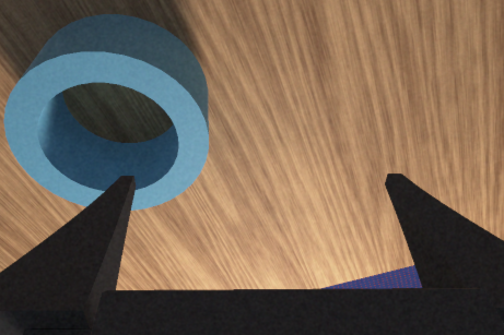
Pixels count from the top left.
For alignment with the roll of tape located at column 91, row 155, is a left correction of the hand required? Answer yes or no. Yes.
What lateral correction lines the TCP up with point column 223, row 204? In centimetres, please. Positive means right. -1.1
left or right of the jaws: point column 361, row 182 right
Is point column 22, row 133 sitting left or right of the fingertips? left
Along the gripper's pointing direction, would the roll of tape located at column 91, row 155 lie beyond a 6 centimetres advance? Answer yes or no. Yes.
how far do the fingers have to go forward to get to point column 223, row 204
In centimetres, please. 14.5
